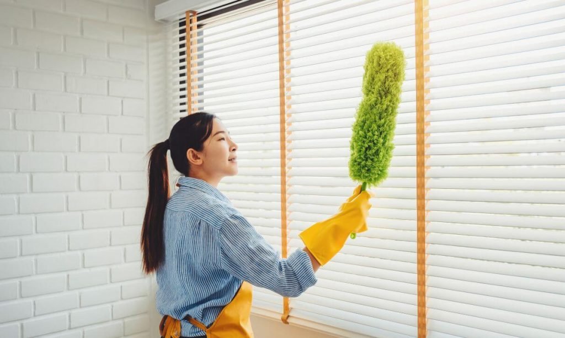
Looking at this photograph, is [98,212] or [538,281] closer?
[538,281]

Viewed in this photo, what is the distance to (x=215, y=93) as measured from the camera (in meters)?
2.53

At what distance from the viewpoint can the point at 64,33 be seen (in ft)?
7.93

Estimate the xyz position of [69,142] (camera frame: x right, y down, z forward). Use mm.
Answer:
(-1075, -135, 2420)

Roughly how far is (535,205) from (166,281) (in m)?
1.19

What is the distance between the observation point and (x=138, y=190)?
2691mm

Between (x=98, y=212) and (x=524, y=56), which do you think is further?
(x=98, y=212)

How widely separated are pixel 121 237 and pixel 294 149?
116cm

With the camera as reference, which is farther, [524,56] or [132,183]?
[132,183]

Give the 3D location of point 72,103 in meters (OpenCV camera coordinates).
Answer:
(-1.07, -0.34, 2.43)

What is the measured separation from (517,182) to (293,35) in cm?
115

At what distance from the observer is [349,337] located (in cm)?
185

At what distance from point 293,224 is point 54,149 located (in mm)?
1256

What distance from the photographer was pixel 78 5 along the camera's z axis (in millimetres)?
2479

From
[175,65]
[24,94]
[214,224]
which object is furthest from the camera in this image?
[175,65]

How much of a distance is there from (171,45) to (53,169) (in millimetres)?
1000

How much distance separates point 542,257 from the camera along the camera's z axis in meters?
1.41

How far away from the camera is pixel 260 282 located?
4.33 ft

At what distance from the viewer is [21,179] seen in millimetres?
2266

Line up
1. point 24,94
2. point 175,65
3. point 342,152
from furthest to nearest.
point 175,65 > point 24,94 > point 342,152

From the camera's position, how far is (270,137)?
87.7 inches

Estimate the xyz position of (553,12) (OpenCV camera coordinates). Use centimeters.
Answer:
(79, -46, 139)

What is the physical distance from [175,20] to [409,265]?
1957 mm
